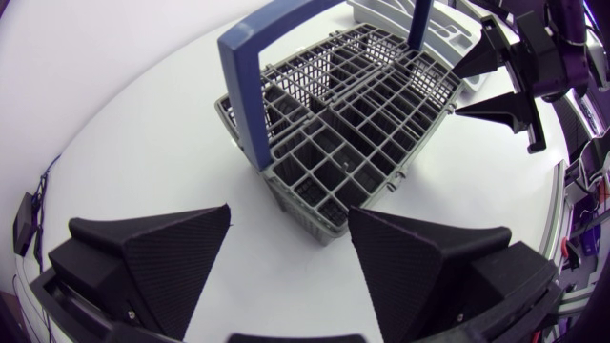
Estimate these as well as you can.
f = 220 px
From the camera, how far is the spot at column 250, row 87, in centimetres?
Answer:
It's about 9.5cm away.
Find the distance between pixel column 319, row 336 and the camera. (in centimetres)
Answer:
Pixel column 319, row 336 sits about 17.3cm away.
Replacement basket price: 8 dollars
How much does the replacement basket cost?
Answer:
The replacement basket costs 8 dollars.
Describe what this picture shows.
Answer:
A grey plastic basket with grid openings and a blue handle sits on a white table, with black gripper jaws in the foreground and another robot gripper at the upper right.
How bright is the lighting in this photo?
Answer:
Bright, with a purplish tint
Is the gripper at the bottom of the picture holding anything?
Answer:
No, its jaws are open and don't appear to be holding anything.
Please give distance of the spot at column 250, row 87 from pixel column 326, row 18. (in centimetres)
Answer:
Looks like 49.7cm.
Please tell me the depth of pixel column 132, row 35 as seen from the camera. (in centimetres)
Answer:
It's 34.3cm away.
